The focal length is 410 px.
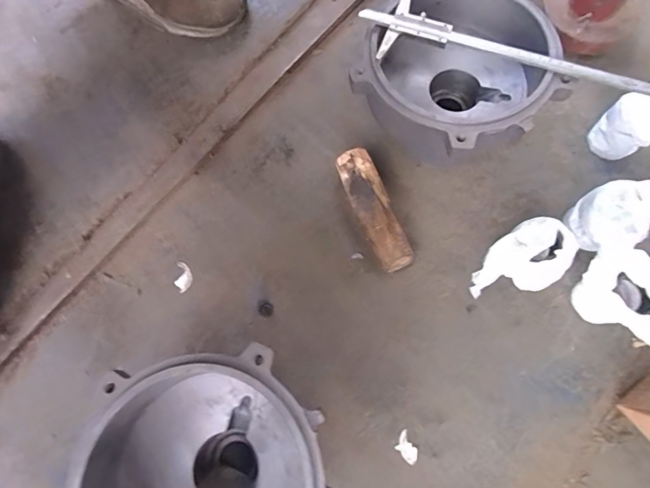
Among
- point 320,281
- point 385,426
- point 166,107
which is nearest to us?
point 385,426

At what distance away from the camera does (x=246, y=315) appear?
0.458m

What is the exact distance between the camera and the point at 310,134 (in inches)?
20.67

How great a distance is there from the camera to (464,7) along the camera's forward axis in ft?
1.470

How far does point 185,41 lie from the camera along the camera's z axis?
549 millimetres

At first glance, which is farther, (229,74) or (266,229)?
(229,74)

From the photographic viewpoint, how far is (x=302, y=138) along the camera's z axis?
52.4 centimetres

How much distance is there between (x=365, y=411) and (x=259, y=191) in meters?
0.279

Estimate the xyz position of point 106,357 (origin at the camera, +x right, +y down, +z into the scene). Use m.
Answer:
(-0.242, 0.126, 0.448)

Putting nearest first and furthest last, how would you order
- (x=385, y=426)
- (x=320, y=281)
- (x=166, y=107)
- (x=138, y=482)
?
1. (x=138, y=482)
2. (x=385, y=426)
3. (x=320, y=281)
4. (x=166, y=107)

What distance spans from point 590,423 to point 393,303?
0.228 metres

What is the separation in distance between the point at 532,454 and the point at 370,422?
163 mm

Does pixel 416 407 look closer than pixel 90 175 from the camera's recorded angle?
Yes

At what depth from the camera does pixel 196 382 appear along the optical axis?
0.375 meters

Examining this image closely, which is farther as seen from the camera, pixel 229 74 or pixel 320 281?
pixel 229 74

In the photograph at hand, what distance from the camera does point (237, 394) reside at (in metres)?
0.372

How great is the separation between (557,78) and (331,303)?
0.321 meters

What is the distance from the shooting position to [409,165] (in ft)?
1.630

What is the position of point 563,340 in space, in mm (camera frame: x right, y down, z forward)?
(255, 103, 437)

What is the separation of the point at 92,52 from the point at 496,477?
0.706 meters

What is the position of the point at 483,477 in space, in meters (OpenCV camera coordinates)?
(0.157, 0.230, 0.403)

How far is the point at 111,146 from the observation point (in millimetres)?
509

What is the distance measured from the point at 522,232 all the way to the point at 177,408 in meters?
0.368
